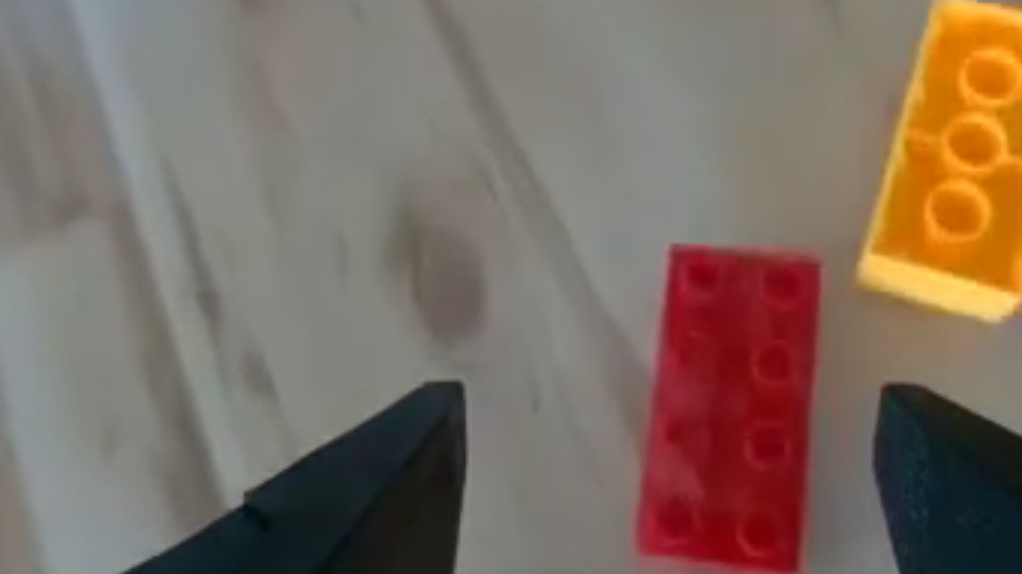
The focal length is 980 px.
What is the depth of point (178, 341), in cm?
23.4
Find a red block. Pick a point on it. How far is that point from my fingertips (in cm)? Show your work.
Where the fingertips would meet: at (690, 434), depth ≈ 11.0 cm
Red block: at (728, 404), depth ≈ 19.4 cm
Ahead = object depth − fingertip depth = 19.4 − 11.0 = 8.4 cm
Right of the fingertips ≈ 1.6 cm
Down from the fingertips ≈ 0.9 cm
Straight-line distance = √(ahead² + right² + down²) = √(8.4² + 1.6² + 0.9²) = 8.6 cm
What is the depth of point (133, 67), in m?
0.26
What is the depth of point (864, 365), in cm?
21.3
